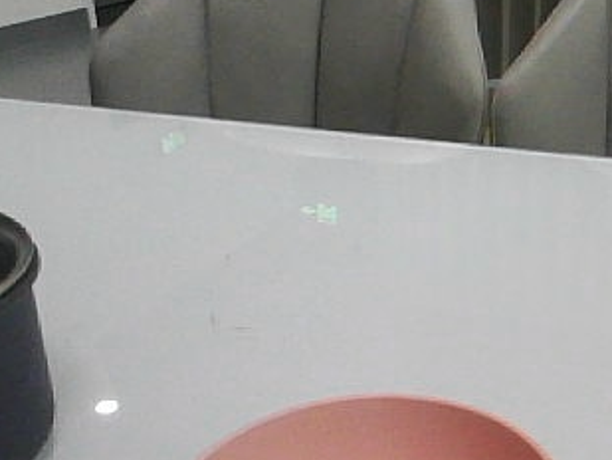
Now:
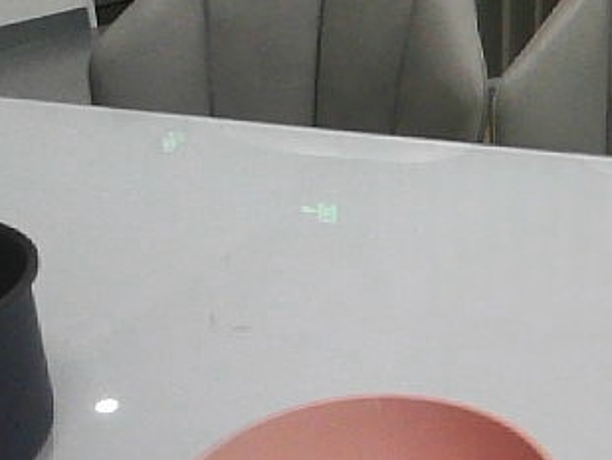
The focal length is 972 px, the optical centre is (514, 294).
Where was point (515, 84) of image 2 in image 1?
[515, 85]
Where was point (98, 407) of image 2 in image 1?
[98, 408]
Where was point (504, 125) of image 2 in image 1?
[503, 126]
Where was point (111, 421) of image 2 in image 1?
[112, 421]
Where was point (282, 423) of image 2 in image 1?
[282, 423]
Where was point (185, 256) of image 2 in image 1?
[185, 257]
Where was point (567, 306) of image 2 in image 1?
[567, 306]
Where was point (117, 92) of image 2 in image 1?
[118, 92]
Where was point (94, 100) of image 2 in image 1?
[94, 101]
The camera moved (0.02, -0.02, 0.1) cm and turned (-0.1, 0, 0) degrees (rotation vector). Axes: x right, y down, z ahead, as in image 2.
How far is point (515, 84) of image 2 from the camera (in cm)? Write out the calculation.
Same point in image 1: (515, 85)
Lens distortion: small
With the camera's turn undone = (515, 85) rotated by (0.1, 0, 0) degrees = (515, 83)
Parallax in y = 83 - 84 = -1 px, too small to triangulate
Estimated depth ≈ 109.0 cm
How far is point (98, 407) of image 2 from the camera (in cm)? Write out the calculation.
Same point in image 1: (98, 408)
Lens distortion: small
With the camera's turn undone = (98, 408) rotated by (0.1, 0, 0) degrees = (98, 406)
Parallax in y = 406 - 407 = -1 px, too small to triangulate
Estimated depth ≈ 48.7 cm
